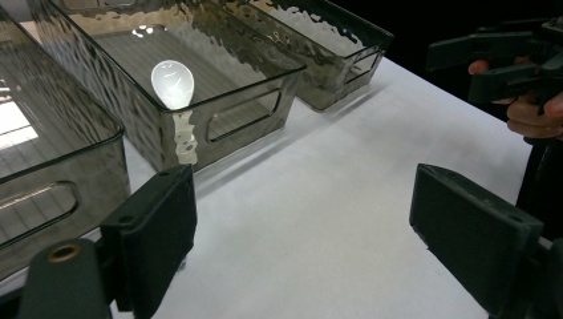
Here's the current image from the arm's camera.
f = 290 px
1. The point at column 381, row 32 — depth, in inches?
16.3 in
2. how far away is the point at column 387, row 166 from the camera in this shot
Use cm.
32.5 cm
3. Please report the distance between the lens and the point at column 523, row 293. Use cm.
5.9 cm
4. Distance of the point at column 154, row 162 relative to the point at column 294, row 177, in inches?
4.9 in
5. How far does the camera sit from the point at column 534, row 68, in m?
0.206 m
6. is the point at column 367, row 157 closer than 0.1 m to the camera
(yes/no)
no
